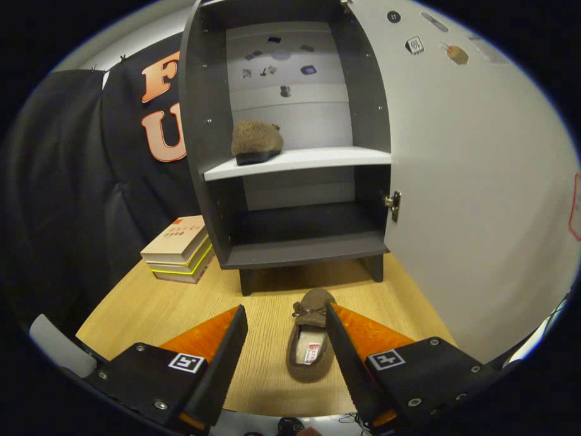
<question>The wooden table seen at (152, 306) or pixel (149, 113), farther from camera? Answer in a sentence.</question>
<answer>Of the wooden table seen at (152, 306) and pixel (149, 113), the one with the larger depth is pixel (149, 113).</answer>
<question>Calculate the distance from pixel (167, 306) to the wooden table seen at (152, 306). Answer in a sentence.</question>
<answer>A string stretched from pixel (167, 306) to the wooden table seen at (152, 306) would measure 5.0cm.</answer>
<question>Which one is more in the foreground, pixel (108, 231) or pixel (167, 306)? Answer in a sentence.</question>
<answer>Of pixel (167, 306) and pixel (108, 231), the one nearer the lens is pixel (167, 306).</answer>
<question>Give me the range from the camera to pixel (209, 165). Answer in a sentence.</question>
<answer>The z-distance from the camera to pixel (209, 165) is 35.1cm.</answer>
